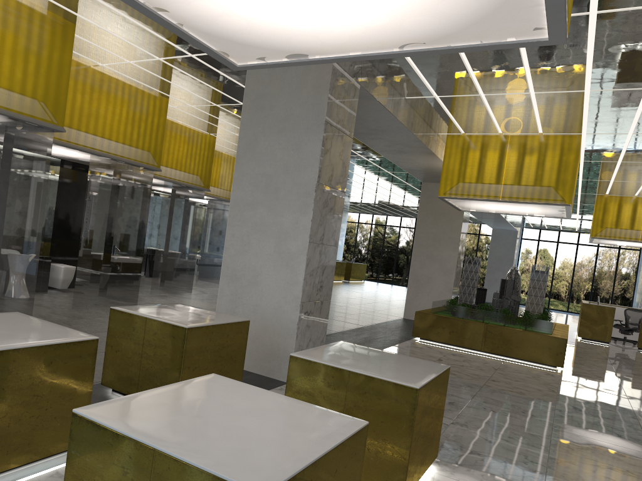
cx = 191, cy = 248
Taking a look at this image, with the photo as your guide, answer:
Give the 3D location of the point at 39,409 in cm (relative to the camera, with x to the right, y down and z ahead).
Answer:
(-133, 141, 468)

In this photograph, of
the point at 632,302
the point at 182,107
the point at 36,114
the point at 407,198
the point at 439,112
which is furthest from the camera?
the point at 632,302

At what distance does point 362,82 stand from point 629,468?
706cm

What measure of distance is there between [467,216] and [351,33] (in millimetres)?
18519

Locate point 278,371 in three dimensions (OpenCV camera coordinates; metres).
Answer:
(1.46, 2.06, 9.00)

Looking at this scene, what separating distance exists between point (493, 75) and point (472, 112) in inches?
106

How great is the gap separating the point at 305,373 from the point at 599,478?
4.04m

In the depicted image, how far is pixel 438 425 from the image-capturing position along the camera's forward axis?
5910 mm

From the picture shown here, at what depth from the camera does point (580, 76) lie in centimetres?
943

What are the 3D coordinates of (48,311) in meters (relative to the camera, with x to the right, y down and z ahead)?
(-3.33, 1.47, 12.47)

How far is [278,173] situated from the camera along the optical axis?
9178 mm

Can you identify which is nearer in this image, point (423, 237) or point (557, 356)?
point (557, 356)

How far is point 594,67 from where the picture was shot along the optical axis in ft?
29.4

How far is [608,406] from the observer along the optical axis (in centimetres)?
1021

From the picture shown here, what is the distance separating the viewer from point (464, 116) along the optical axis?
1288 cm

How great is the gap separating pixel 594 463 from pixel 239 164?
21.8ft

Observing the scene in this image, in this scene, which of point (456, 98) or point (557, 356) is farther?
point (557, 356)

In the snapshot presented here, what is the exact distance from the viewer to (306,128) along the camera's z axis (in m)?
8.92

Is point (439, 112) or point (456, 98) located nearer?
point (456, 98)

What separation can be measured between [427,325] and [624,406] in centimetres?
527

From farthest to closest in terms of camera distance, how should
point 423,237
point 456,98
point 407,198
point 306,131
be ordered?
1. point 407,198
2. point 423,237
3. point 456,98
4. point 306,131

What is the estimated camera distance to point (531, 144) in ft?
45.2

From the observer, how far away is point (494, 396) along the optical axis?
9.87 m
